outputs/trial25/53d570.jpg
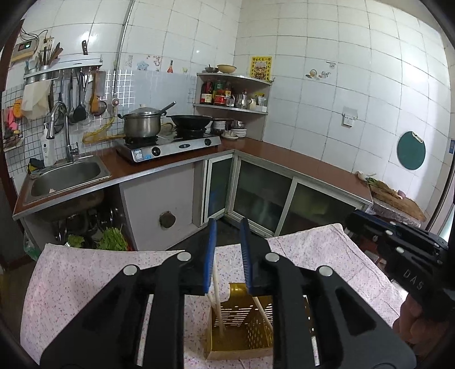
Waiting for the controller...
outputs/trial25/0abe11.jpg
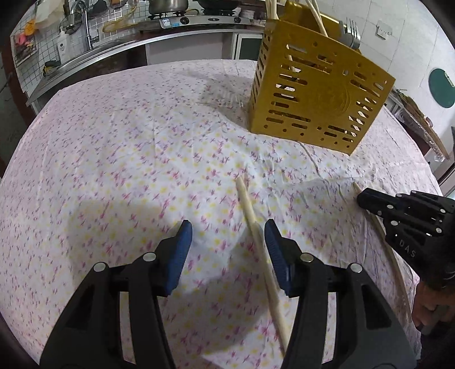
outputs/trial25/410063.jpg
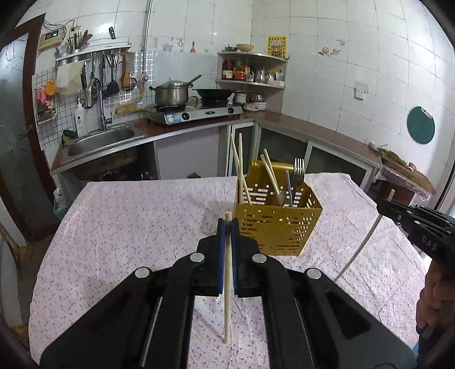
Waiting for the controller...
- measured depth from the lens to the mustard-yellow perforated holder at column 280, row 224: 28.5 centimeters
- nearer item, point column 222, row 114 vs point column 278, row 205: point column 278, row 205
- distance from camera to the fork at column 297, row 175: 31.6 centimeters
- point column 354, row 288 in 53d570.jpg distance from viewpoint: 32.5 centimeters
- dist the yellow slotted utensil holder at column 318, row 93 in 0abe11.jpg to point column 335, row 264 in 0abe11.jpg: 16.2 centimeters
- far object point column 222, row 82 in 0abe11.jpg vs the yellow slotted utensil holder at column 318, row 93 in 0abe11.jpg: point column 222, row 82 in 0abe11.jpg
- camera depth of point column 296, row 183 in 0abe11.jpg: 15.9 centimeters
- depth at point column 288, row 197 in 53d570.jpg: 120.4 centimeters
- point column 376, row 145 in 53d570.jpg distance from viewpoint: 110.6 centimeters
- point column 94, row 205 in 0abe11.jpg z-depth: 12.2 centimeters
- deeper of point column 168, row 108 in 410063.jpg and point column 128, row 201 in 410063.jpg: point column 168, row 108 in 410063.jpg
